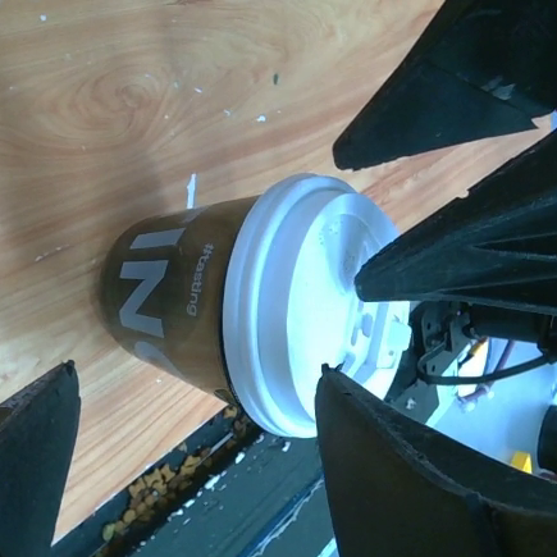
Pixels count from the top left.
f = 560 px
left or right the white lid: right
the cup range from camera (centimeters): 16.1
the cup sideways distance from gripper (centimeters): right 1.0
